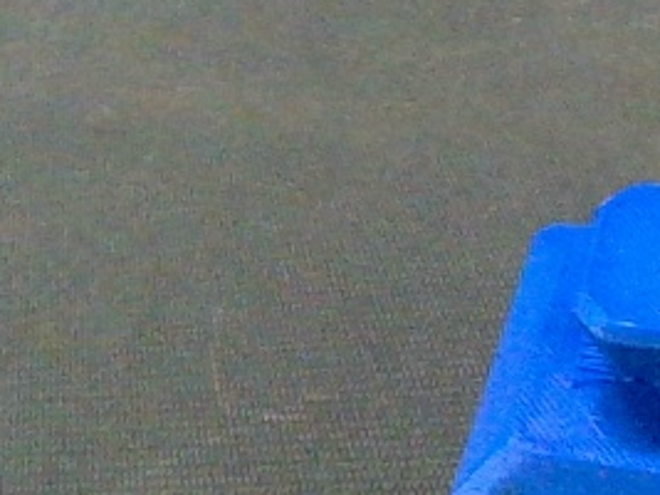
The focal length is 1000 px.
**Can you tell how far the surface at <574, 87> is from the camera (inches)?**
around 10.8 in

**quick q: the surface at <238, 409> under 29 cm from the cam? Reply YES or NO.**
YES

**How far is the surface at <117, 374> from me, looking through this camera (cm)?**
around 23.4 cm

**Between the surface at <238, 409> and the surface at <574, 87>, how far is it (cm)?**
around 13.0 cm

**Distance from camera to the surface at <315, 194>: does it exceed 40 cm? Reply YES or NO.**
NO

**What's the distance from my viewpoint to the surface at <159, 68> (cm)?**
around 33.6 cm

